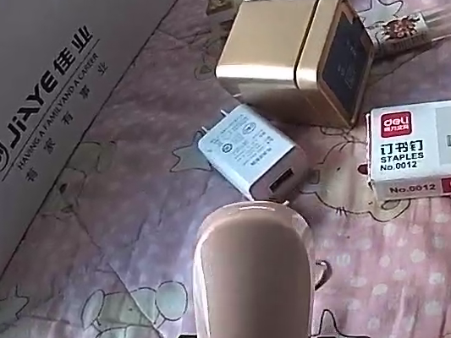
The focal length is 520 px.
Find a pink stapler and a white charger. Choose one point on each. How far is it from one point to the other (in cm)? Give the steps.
Pink stapler: pixel (250, 328), depth ≈ 9.8 cm
White charger: pixel (250, 152), depth ≈ 22.2 cm
Offset in the image plane ≈ 4.9 cm
Depth offset = 22.2 - 9.8 = 12.4 cm
Total distance = √(offset in the image plane² + depth offset²) = √(4.9² + 12.4²) = 13.3 cm
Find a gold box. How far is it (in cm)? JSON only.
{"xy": [289, 58], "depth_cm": 20.6}
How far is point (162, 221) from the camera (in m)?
0.248
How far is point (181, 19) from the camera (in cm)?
34.5
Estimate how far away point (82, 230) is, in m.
0.268
